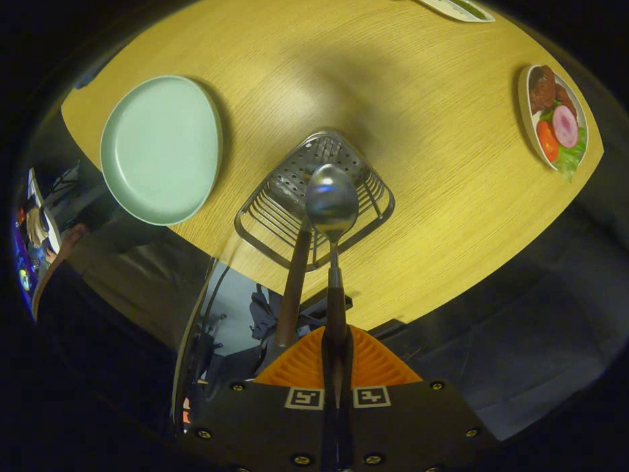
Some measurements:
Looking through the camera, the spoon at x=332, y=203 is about 16 cm away.
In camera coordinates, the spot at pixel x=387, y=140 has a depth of 19 cm.
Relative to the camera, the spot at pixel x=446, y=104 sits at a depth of 15 cm.
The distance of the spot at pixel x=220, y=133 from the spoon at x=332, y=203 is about 14 cm.
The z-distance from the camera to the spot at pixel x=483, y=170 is 19 cm.
